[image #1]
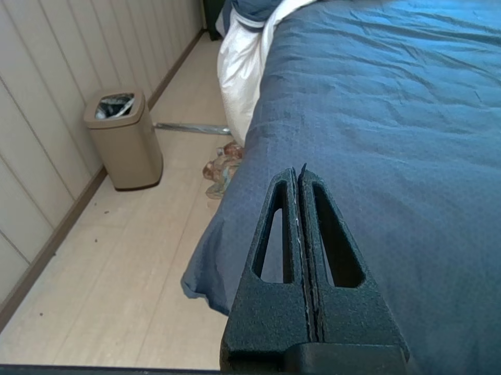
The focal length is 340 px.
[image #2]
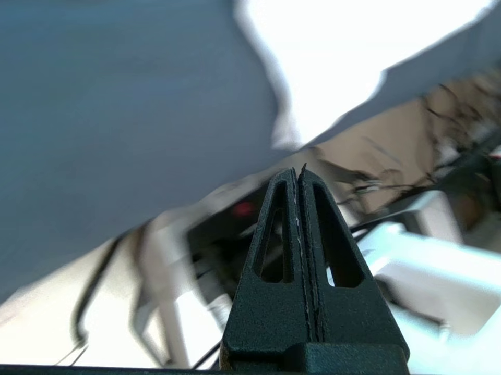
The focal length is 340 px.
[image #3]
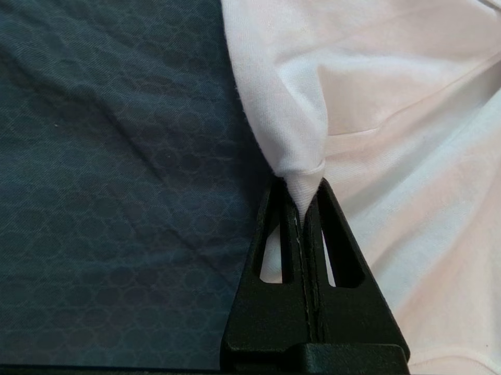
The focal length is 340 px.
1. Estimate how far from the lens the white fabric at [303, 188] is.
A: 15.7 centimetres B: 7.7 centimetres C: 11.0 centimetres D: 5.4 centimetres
C: 11.0 centimetres
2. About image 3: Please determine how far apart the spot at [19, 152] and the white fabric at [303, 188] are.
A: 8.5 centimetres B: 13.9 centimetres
A: 8.5 centimetres
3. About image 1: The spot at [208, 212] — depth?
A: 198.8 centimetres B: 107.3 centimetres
B: 107.3 centimetres
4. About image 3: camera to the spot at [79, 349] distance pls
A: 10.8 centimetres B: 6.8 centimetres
A: 10.8 centimetres
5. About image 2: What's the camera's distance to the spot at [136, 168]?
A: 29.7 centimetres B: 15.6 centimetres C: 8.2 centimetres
A: 29.7 centimetres
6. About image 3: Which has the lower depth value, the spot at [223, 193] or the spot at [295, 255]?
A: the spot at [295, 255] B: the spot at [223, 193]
A: the spot at [295, 255]
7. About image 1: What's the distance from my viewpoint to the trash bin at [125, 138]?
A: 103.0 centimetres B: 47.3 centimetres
A: 103.0 centimetres
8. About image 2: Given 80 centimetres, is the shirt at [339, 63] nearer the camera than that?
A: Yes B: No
A: Yes
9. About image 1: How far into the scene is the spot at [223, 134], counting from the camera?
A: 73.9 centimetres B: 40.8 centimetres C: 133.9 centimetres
C: 133.9 centimetres
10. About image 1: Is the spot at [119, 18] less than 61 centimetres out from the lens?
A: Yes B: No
B: No
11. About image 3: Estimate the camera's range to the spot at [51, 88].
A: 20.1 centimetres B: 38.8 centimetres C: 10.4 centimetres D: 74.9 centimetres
C: 10.4 centimetres
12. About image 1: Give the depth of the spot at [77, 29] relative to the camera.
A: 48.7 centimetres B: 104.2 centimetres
B: 104.2 centimetres
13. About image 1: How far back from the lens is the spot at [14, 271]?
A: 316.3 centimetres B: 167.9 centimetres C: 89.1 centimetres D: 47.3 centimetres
C: 89.1 centimetres
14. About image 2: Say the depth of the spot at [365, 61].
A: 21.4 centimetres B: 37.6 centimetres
B: 37.6 centimetres
